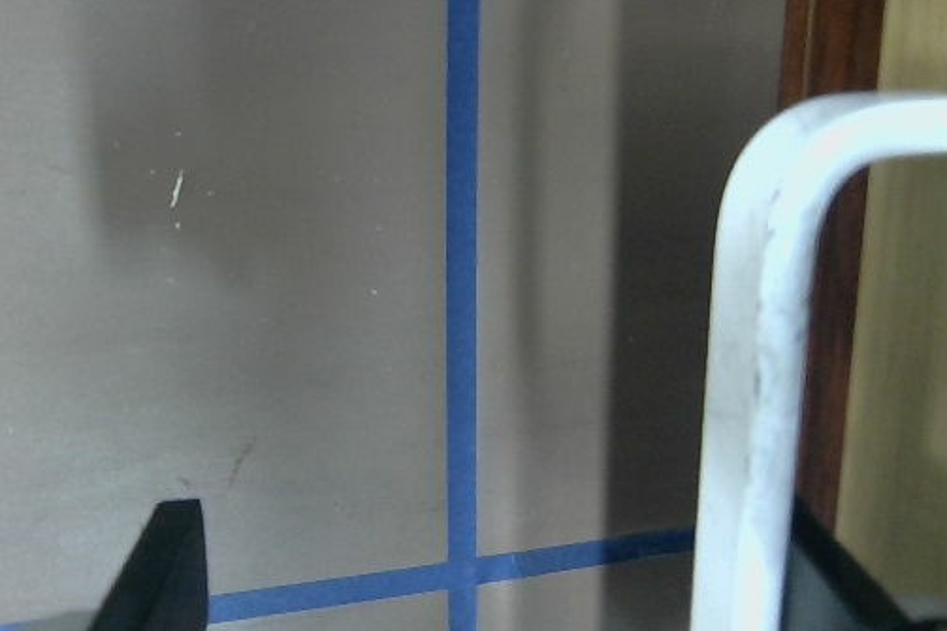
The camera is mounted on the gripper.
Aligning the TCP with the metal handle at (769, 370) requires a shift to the right.
